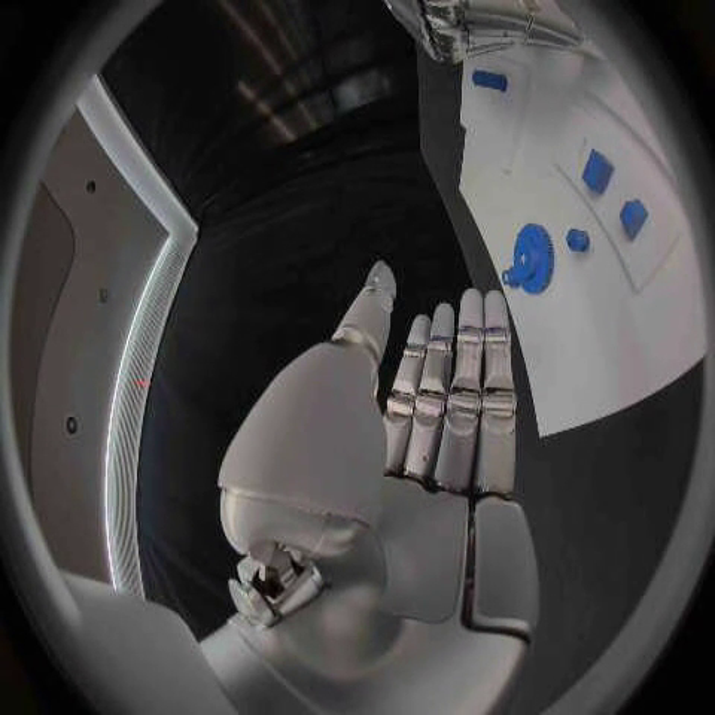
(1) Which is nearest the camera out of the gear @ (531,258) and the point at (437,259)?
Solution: the gear @ (531,258)
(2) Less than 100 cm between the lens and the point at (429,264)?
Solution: yes
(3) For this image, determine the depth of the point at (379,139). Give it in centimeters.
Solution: 79.2 cm
